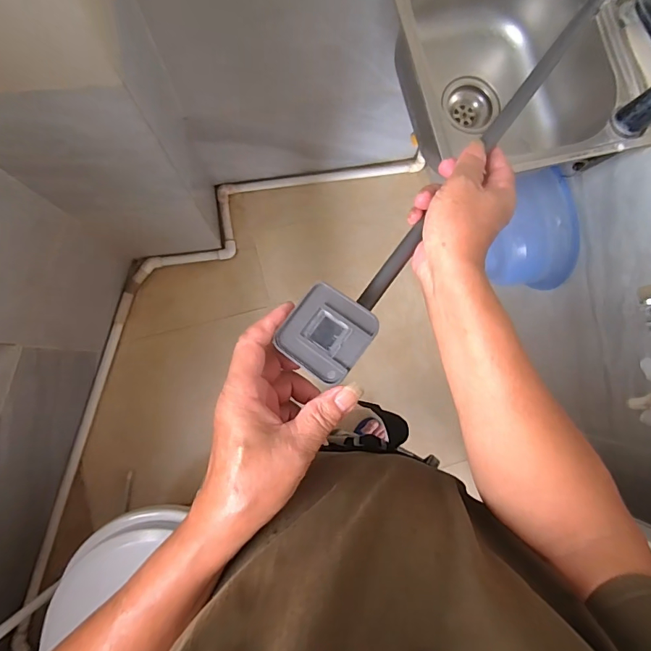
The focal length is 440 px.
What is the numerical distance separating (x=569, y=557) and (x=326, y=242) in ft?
4.060

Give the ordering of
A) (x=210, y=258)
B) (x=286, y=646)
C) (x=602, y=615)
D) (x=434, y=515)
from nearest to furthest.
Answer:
(x=286, y=646) < (x=602, y=615) < (x=434, y=515) < (x=210, y=258)

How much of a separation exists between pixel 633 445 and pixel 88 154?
111.1cm

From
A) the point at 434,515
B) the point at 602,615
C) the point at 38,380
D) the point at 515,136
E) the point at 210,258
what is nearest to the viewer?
the point at 602,615

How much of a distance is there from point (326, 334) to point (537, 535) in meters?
0.203

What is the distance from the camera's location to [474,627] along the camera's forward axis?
227 mm

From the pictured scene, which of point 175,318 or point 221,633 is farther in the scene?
point 175,318

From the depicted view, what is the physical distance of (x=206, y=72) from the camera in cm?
84.5

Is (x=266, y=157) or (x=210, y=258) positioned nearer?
(x=266, y=157)

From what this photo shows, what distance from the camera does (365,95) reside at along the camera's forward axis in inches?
41.20

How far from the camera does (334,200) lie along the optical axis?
56.00 inches

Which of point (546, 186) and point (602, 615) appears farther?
point (546, 186)

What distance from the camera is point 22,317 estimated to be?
899 millimetres

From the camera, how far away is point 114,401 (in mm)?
1322

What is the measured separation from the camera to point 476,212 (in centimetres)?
32.0

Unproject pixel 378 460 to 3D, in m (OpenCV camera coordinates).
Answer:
(0.045, 0.111, 0.368)

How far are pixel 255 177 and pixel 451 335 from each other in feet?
3.597

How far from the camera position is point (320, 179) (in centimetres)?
140.5

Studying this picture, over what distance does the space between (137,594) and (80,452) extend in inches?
46.49

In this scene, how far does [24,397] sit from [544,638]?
1066 millimetres

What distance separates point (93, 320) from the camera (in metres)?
1.205

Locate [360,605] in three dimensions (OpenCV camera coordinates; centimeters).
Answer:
(2.0, 14.8, 23.9)

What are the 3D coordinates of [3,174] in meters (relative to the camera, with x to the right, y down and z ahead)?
(-0.522, -0.250, 0.734)
